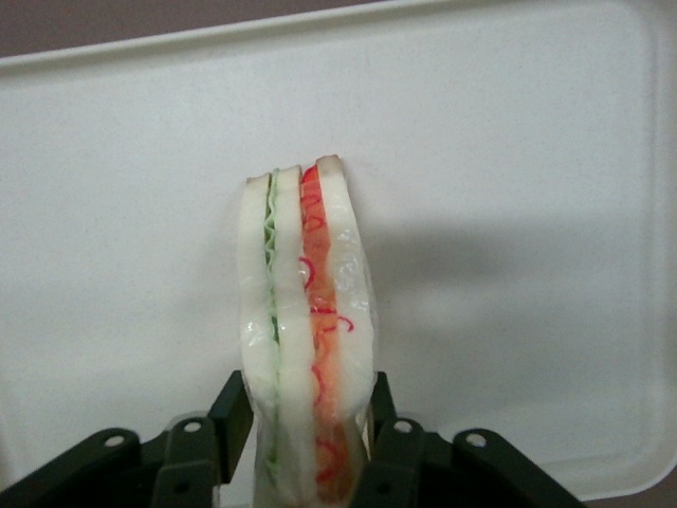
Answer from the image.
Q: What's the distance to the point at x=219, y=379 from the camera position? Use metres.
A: approximately 0.220 m
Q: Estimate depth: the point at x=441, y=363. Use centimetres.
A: approximately 22.1 cm
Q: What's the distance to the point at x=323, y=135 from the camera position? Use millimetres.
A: approximately 197 mm
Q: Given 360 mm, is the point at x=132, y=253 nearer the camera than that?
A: yes
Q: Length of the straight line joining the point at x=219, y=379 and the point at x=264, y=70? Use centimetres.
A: approximately 15.9 cm
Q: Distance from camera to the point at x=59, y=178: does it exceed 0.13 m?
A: yes
